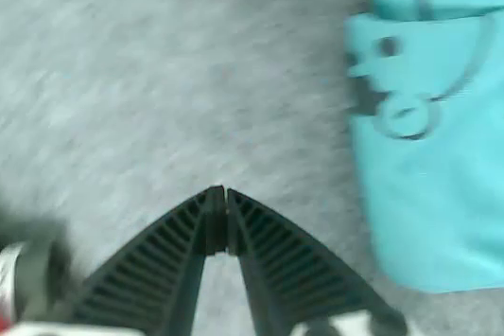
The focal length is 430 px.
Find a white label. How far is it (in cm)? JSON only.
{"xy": [1, 290], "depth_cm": 19.3}
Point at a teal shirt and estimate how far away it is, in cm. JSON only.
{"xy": [453, 66], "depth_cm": 20.2}
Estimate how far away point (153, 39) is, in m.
0.208
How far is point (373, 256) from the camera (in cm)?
24.9
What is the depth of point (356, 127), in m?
0.215
